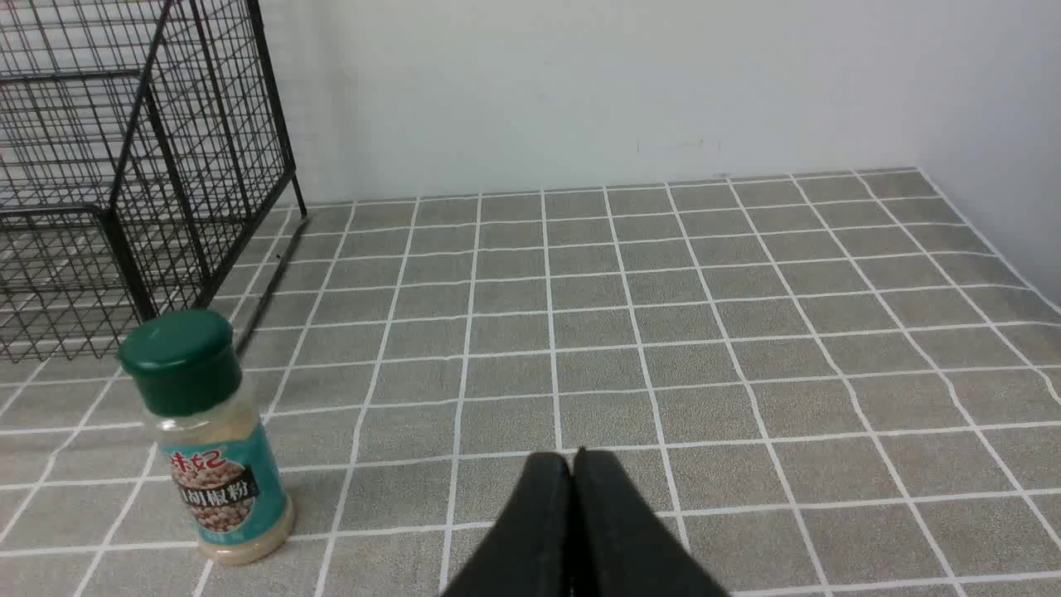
range to the shaker at (207, 436) (mm): 266
the shaker at (207, 436) tip-to-tip length (mm): 104
